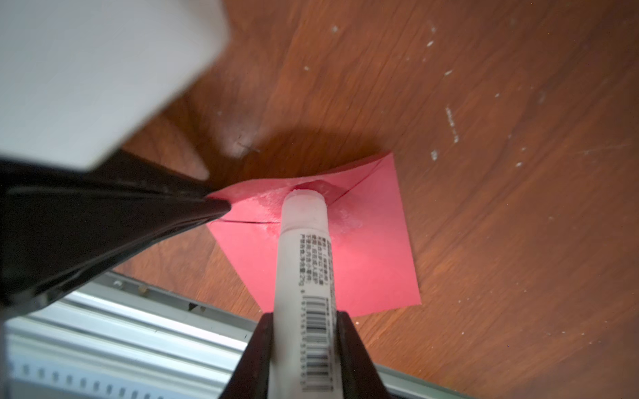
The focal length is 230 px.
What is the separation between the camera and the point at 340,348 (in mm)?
72

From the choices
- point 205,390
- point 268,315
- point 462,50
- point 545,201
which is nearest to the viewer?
point 268,315

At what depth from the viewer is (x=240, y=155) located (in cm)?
11.5

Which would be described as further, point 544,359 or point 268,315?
point 544,359

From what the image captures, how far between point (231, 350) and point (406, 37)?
0.231 m

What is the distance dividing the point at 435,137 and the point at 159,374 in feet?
0.877

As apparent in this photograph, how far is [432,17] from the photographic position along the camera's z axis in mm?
97

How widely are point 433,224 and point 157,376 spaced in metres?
0.247

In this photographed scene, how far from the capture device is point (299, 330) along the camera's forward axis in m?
0.073

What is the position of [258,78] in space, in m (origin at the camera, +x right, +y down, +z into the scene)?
(-0.028, -0.051, 0.101)

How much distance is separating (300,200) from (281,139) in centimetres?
3.0

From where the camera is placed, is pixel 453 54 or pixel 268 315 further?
pixel 453 54

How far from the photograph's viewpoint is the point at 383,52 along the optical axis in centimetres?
10.1

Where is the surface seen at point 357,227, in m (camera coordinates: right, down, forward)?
(0.023, 0.015, 0.139)

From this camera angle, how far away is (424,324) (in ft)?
0.601

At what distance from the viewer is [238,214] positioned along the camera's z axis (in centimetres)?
12.8

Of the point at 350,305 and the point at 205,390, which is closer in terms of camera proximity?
the point at 350,305

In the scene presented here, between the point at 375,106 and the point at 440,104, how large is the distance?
0.102 ft

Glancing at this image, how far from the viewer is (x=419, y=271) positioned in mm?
159

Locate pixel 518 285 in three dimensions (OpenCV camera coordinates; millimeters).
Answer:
(140, 56, 170)

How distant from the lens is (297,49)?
97mm

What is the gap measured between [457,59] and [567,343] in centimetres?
24.2

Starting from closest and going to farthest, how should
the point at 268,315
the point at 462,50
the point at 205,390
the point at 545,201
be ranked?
the point at 268,315 → the point at 462,50 → the point at 545,201 → the point at 205,390
